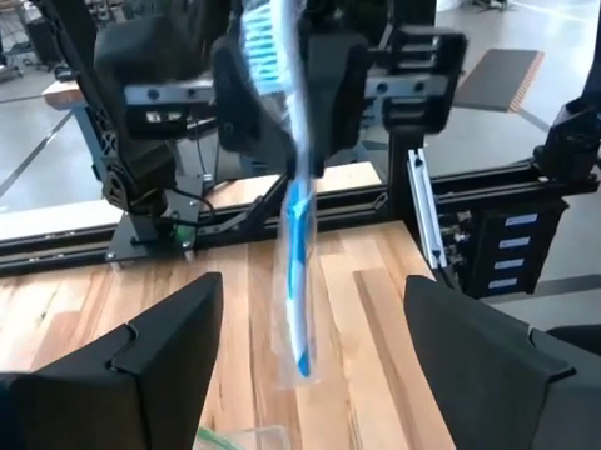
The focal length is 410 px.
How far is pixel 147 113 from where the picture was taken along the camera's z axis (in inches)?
8.86

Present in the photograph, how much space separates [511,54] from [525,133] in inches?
63.59

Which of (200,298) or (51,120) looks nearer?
(200,298)

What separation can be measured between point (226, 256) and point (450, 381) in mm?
499

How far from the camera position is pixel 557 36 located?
156.83 inches

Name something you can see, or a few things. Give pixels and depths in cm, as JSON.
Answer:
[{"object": "blue-and-white toothbrush", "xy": [299, 250], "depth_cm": 17.9}]

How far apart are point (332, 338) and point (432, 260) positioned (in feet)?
0.549

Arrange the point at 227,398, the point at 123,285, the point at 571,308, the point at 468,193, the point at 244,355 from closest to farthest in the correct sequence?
the point at 227,398 → the point at 244,355 → the point at 123,285 → the point at 468,193 → the point at 571,308

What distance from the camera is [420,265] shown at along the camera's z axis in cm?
51.7

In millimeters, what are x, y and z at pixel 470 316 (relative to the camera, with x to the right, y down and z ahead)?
(33, 18, 80)

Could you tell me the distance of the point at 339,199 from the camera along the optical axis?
0.623 metres

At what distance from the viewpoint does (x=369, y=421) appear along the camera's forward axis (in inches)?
14.30

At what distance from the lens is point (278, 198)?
565 mm

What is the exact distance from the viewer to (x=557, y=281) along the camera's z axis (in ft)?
5.350

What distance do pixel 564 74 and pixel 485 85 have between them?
0.608 meters

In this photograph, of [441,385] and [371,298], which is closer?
[441,385]

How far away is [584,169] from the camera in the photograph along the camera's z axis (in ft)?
1.900

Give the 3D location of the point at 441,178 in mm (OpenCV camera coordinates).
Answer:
(215, -72, 634)
